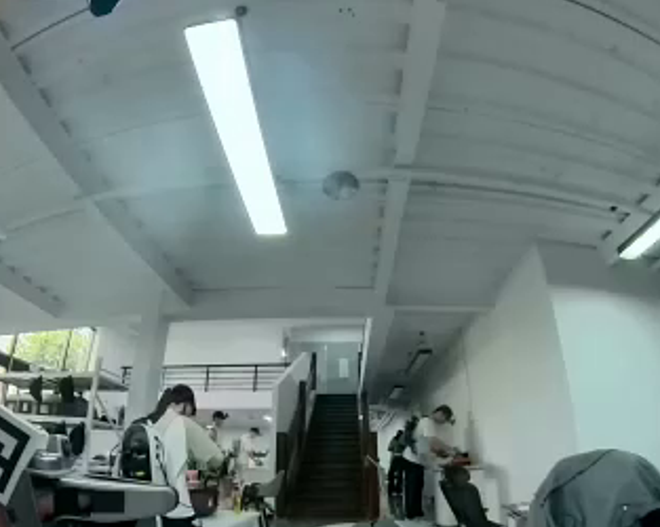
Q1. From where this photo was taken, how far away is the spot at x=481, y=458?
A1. approx. 297.0 cm

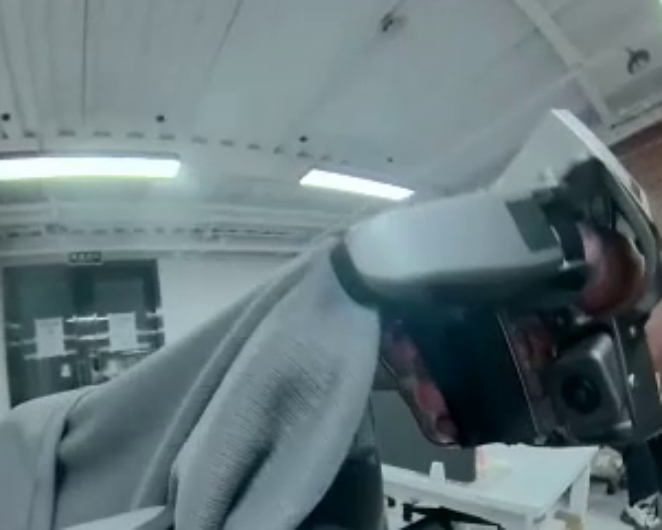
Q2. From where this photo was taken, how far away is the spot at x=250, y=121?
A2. approx. 245.0 cm

